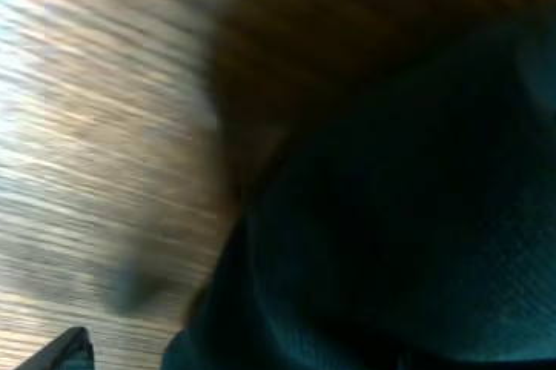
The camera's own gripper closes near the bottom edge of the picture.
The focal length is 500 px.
lateral correction for the dark knit cloth seen at (478, 251) - Right
depth reading for the dark knit cloth seen at (478, 251) - 2.6 in
